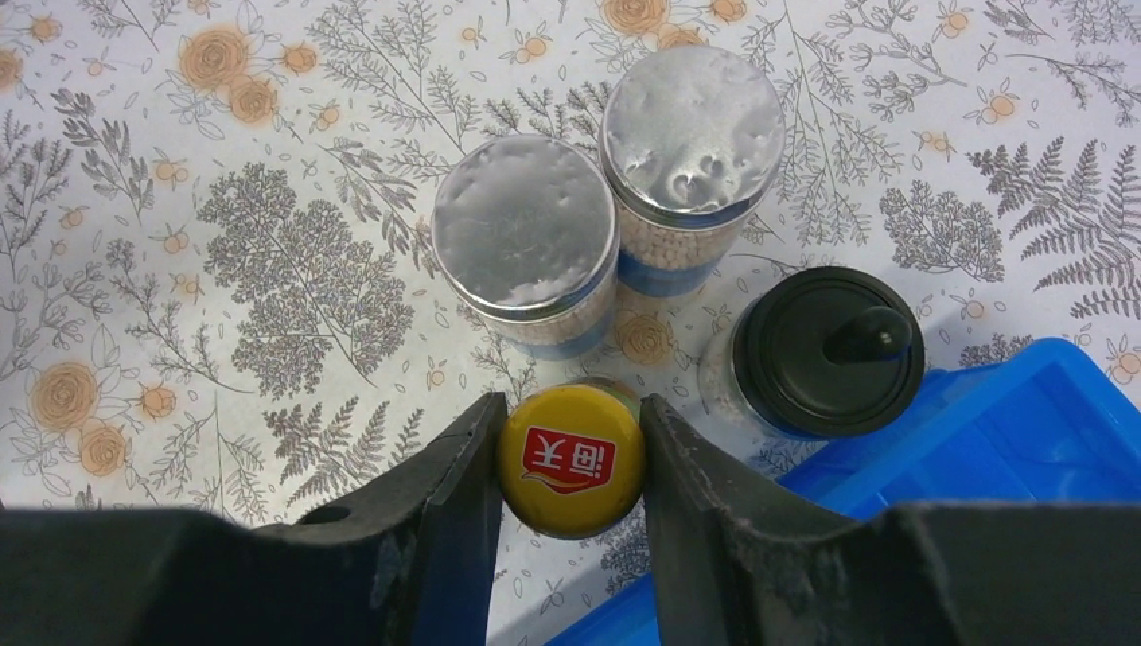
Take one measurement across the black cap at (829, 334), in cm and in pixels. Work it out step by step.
Physical size ≈ 6.0 cm
Edge pixels: (829, 268), (829, 438)
Size in the image = 438 - 268 = 170 px
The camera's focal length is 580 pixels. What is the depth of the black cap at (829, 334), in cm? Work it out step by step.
Depth = focal length · physical size / size in the image = 580 · 6.0 / 170 = 20.5 cm
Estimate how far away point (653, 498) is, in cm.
11.3
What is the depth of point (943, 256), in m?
0.316
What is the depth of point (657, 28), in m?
0.348
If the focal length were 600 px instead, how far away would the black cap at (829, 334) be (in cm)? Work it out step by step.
Depth = focal length · physical size / size in the image = 600 · 6.0 / 170 = 21.2 cm
